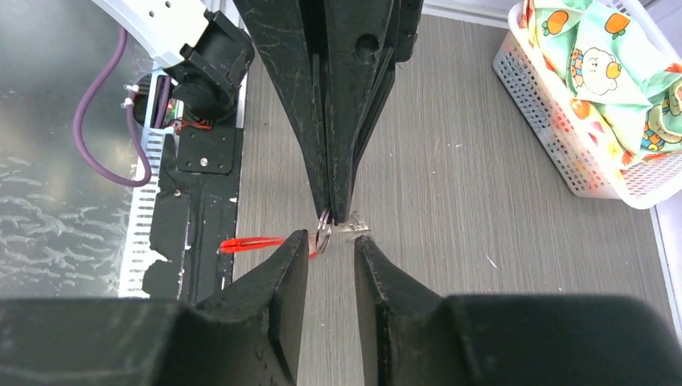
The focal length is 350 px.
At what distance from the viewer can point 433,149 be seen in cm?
54.5

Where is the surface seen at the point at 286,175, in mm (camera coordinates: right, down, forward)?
(-70, -30, 485)

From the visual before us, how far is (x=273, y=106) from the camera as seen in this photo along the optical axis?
50.5cm

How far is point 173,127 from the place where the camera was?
18.27 inches

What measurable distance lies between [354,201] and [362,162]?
6.0 cm

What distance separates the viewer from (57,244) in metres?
0.403

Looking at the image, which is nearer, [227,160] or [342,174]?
[342,174]

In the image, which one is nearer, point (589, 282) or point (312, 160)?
point (312, 160)

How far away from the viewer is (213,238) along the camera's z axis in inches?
17.48

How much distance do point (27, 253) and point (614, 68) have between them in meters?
0.848

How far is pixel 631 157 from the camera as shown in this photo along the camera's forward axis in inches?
23.23

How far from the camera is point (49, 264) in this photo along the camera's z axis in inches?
15.61

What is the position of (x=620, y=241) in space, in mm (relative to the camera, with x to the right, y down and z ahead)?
(480, 75, 582)

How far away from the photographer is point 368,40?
0.367 ft

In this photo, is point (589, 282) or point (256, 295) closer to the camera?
point (256, 295)

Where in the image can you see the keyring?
(325, 228)

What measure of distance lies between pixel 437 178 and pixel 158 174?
1.288 ft

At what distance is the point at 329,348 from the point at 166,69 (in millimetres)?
378
